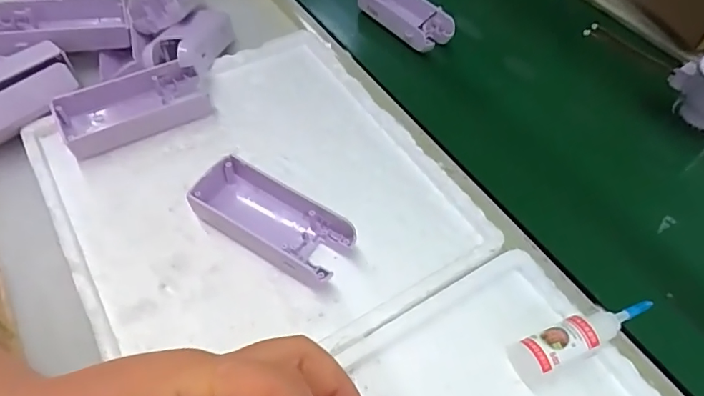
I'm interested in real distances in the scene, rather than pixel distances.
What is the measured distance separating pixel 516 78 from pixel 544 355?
0.985 ft

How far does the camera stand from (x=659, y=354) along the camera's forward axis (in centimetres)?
31.8

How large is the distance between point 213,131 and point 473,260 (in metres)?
0.225

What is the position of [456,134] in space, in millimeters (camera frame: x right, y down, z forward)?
(96, -58, 451)

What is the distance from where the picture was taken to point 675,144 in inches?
17.34

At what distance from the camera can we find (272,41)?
1.474 feet

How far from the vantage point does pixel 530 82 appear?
476 millimetres

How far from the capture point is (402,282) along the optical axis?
0.315 meters

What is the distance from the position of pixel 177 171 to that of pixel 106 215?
0.058 metres

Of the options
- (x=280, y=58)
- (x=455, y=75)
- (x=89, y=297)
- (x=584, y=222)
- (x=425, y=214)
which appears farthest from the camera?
(x=455, y=75)

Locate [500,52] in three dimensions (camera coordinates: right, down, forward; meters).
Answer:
(0.152, -0.149, 0.501)

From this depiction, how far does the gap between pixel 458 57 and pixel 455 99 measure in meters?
0.058

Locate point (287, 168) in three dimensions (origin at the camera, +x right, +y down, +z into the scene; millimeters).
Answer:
(-49, -23, 374)

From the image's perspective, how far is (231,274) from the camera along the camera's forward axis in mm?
318

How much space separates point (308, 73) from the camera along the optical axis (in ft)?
1.416

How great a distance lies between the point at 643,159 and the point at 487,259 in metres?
0.202

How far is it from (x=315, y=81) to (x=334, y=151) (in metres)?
0.079

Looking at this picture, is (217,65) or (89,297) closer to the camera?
(89,297)

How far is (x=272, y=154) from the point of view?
1.248 feet

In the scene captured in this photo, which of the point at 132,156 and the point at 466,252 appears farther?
the point at 132,156

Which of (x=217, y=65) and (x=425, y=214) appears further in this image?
(x=217, y=65)

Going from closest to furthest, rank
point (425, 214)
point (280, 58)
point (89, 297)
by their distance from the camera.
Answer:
point (89, 297), point (425, 214), point (280, 58)

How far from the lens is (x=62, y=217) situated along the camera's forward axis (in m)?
0.333
